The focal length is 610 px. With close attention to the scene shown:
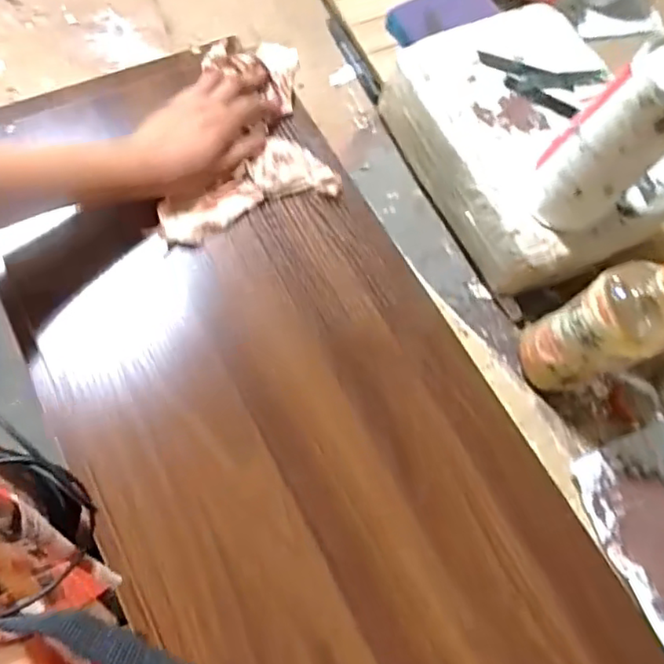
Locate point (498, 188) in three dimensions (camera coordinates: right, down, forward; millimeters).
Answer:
(160, -141, 603)

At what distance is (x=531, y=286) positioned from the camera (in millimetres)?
679

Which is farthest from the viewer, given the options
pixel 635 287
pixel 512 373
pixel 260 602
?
pixel 512 373

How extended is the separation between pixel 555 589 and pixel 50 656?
15.17 inches

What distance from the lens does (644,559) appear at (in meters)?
0.618

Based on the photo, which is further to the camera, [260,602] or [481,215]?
[481,215]

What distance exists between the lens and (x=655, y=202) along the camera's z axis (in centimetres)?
62.5

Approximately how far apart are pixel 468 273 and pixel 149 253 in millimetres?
348

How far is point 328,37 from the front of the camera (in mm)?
742

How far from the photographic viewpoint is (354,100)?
0.734 metres

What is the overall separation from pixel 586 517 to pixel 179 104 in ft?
1.779

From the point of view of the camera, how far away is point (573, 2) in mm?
853

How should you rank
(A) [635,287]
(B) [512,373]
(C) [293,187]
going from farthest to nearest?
(B) [512,373] > (C) [293,187] > (A) [635,287]

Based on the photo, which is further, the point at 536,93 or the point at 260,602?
the point at 536,93

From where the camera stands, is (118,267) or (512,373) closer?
(118,267)

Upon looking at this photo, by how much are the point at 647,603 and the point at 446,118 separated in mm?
485

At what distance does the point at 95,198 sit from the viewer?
0.486 metres

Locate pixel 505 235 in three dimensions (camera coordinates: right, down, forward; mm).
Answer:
(165, -95, 602)

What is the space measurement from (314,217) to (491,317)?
0.228 m

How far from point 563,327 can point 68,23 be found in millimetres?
668

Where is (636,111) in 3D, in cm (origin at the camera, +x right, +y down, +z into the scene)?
(21.6, -15.9, 44.9)

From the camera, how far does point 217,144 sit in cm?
53.2

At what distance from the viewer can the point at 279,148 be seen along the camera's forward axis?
0.590 m
